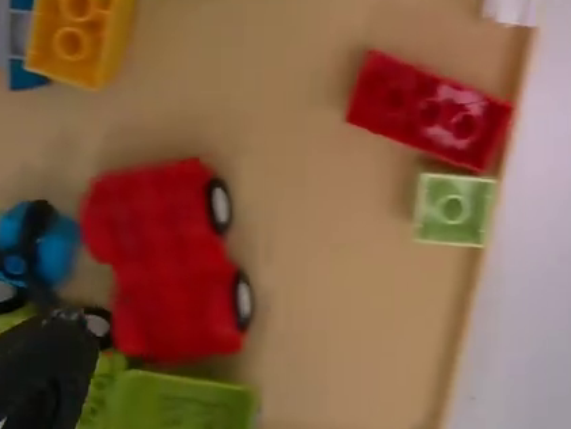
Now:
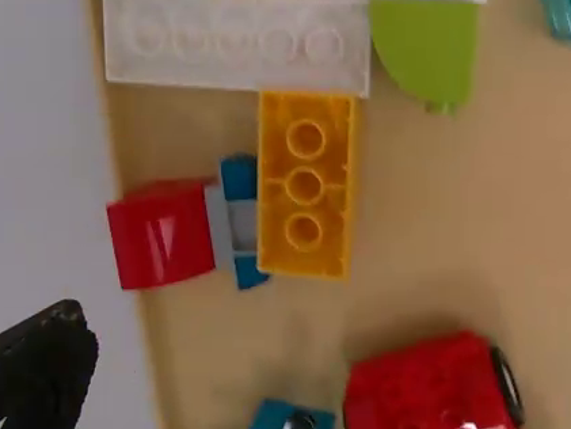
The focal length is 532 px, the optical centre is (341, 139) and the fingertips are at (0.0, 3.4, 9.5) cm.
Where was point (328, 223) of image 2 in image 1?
[94, 42]
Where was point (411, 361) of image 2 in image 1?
[144, 172]
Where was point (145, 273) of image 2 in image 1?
out of view
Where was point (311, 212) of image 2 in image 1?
[79, 28]
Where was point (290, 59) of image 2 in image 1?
out of view
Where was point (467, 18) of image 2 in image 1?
out of view
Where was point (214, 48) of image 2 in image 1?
out of view
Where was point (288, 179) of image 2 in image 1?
out of view
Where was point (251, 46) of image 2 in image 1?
out of view
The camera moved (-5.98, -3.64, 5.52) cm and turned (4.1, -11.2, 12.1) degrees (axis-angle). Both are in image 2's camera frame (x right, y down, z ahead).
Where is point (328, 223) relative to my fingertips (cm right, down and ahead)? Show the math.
Match in image 1: (94, 42)
Lens distortion: small
Without the rotation = (94, 42) rotated by (-4.1, 11.2, -12.1) degrees = (202, 125)
Parallax in x = 202 - 328 = -126 px
Pixels from centre = 202 - 341 = -139 px
Depth = (focal length * move right - pixels from centre * move ahead) / parallax = (532 * (-5.98) - (-139) * 5.52) / (-126) = (-3181.36 - (-767.28)) / (-126) = -2414.08 / (-126) = 19.2 cm
Right of the camera = (x - centre x) * depth / focal length = (328 - 341) * 19.2 / 532 = -0.5 cm
Down from the camera = (y - centre y) * depth / focal length = (223 - 139) * 19.2 / 532 = 3.0 cm
From the fingertips = (right, down, depth) - fingertips = (-0.5, 3.0, 19.2) - (0.0, 3.4, 9.5) = (-0.5, -0.4, 9.7) cm
Would closing now pinch that exact spot? no
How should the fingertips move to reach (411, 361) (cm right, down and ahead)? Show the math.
Match in image 1: (144, 172)
Lens distortion: small
Without the rotation = (144, 172) rotated by (-4.1, 11.2, -12.1) degrees = (268, 236)
Parallax in x = 268 - 411 = -143 px
Pixels from centre = 268 - 341 = -73 px
Depth = (focal length * move right - pixels from centre * move ahead) / parallax = (532 * (-5.98) - (-73) * 5.52) / (-143) = (-3181.36 - (-402.96)) / (-143) = -2778.4 / (-143) = 19.4 cm
Right of the camera = (x - centre x) * depth / focal length = (411 - 341) * 19.4 / 532 = 2.6 cm
Down from the camera = (y - centre y) * depth / focal length = (361 - 139) * 19.4 / 532 = 8.1 cm
From the fingertips = (right, down, depth) - fingertips = (2.6, 8.1, 19.4) - (0.0, 3.4, 9.5) = (2.6, 4.7, 9.9) cm
Would closing now pinch that exact spot? no
